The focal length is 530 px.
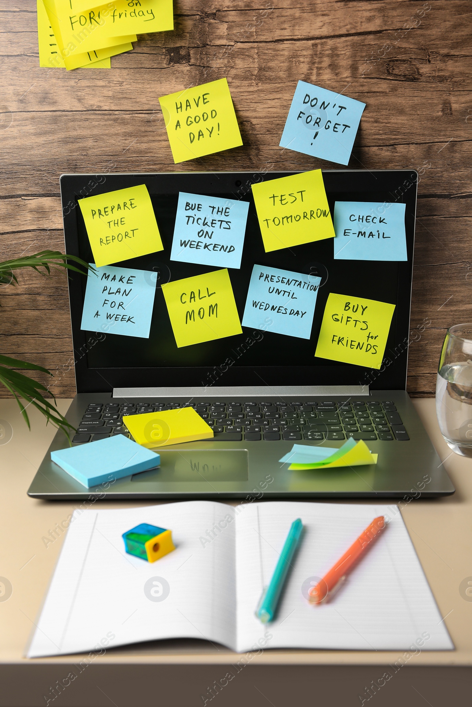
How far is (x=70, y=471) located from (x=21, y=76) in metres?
0.62

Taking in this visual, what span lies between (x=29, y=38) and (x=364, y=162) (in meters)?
0.55

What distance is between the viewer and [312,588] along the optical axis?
1.47 ft

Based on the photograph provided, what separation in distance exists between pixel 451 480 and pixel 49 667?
1.53 feet

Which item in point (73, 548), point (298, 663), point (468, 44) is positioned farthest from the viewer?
point (468, 44)

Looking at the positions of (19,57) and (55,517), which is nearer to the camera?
(55,517)

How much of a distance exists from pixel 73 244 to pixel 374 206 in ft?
1.52

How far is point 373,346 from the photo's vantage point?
847 mm

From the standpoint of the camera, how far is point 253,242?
0.82 m

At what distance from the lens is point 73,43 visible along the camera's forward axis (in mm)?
801

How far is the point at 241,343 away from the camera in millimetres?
851

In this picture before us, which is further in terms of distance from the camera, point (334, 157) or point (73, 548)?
point (334, 157)

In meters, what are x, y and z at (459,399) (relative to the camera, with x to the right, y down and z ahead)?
(0.29, 0.06, 0.68)

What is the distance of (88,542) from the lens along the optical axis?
51cm

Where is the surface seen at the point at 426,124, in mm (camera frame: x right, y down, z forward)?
(297, -358, 829)

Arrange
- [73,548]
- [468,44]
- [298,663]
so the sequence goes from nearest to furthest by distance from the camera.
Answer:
[298,663] → [73,548] → [468,44]

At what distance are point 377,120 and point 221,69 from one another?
26cm

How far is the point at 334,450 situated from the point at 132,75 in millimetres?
641

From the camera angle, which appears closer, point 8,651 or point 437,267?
point 8,651

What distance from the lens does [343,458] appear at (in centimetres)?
62

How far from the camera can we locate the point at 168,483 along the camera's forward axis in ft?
1.98

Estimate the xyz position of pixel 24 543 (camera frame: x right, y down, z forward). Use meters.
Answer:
(-0.21, 0.19, 0.52)

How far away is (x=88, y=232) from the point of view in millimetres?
810
